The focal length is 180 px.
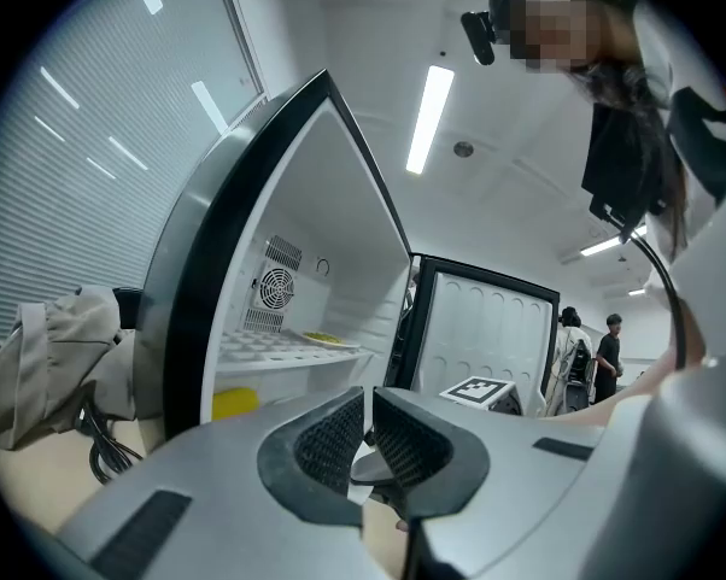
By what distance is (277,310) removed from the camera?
35.0 cm

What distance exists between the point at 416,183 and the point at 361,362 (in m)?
3.318

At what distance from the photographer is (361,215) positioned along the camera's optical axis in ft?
0.932

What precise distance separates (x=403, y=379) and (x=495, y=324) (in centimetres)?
25.2

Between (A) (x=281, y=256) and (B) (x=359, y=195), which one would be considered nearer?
(B) (x=359, y=195)

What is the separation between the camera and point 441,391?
355 mm

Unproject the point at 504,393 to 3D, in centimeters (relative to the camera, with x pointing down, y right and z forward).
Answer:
(10.9, 15.0, 14.6)

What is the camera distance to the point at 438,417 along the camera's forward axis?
0.206 ft

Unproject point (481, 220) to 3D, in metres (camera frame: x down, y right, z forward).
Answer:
(-1.249, 2.084, 2.769)

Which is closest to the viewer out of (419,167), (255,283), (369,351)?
(255,283)

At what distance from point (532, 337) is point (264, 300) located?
2.009 feet

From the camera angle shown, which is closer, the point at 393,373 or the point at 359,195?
the point at 359,195

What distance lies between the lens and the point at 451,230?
111.20 inches

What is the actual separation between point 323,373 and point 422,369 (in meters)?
0.245

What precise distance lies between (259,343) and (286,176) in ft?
0.749

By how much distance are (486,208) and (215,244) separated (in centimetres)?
384.3

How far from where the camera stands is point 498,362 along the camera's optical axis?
1.149 feet

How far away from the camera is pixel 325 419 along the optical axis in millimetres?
68

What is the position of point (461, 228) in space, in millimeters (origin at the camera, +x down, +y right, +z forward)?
(-1060, 1669, 2805)

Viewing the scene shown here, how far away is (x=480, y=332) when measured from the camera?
1.223ft

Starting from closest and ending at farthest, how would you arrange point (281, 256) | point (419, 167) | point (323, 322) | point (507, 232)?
point (281, 256) < point (323, 322) < point (419, 167) < point (507, 232)

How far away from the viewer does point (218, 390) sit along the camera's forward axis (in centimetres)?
24.0

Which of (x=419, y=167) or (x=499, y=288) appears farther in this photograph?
(x=419, y=167)
